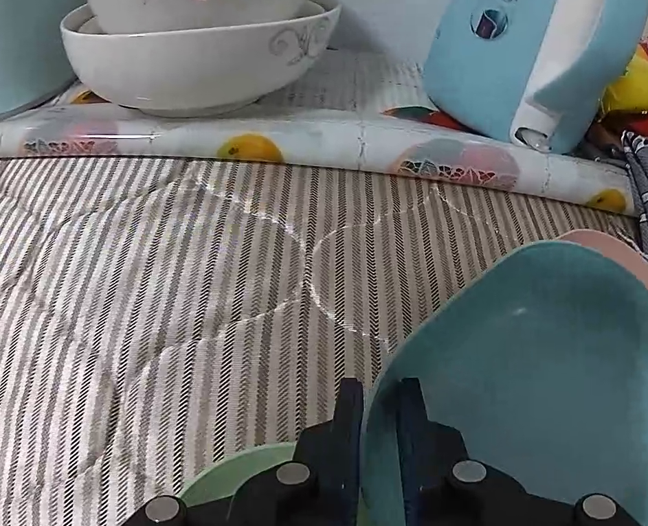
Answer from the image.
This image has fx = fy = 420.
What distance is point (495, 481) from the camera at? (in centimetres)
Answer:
6.9 cm
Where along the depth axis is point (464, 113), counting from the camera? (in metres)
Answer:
0.282 m
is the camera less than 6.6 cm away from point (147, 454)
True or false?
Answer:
false
